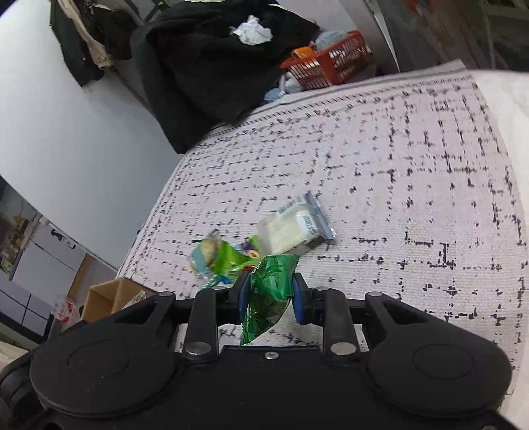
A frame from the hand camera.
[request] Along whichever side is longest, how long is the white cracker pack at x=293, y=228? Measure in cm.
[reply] Somewhere around 7.5 centimetres.
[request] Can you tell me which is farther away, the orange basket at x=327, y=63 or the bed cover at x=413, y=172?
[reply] Looks like the orange basket.
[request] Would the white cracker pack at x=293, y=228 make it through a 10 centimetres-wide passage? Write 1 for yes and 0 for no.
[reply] 1
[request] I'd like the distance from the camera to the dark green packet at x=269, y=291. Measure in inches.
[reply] Looks like 5.0 inches.
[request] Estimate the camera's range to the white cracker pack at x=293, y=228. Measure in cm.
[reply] I'd say 22.8 centimetres.
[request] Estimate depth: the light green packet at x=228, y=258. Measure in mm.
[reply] The camera is 231 millimetres from the light green packet at x=228, y=258.
